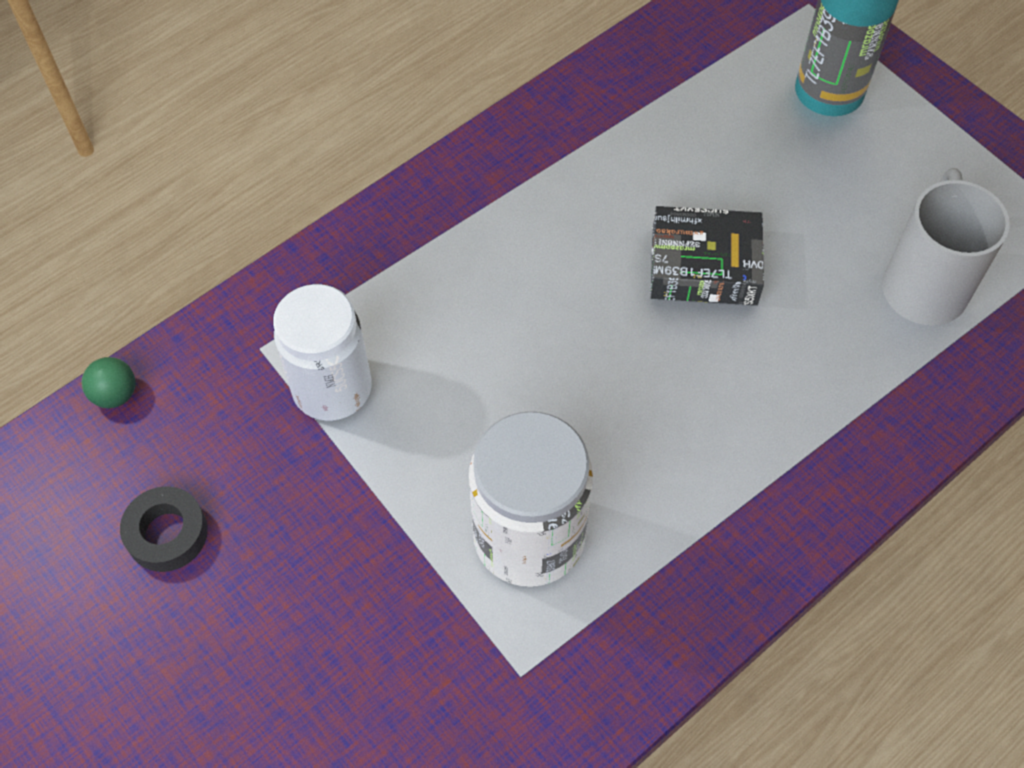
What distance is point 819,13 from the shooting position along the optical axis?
106.1cm

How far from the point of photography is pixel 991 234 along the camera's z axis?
0.988m

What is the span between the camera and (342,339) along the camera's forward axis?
2.963 ft

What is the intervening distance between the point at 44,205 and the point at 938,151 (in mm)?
1607

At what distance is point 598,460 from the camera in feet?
3.192

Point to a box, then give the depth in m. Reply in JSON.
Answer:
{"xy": [707, 255], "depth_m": 1.026}

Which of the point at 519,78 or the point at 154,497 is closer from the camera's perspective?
the point at 154,497

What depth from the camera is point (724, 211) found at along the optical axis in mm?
1047

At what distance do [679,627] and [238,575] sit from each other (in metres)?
0.320

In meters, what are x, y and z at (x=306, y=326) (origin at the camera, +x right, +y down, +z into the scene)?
(-0.145, -0.041, 0.907)

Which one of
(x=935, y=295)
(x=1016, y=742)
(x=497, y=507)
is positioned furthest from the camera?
(x=1016, y=742)

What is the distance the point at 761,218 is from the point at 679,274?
0.291ft

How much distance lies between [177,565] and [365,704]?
17.3 centimetres

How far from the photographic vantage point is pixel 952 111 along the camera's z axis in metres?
1.140

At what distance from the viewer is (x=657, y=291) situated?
103.2 cm

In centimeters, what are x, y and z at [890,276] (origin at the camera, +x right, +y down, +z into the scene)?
(30.3, -8.6, 102.6)

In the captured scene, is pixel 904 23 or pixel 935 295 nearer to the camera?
pixel 935 295

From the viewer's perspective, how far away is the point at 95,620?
91.5cm
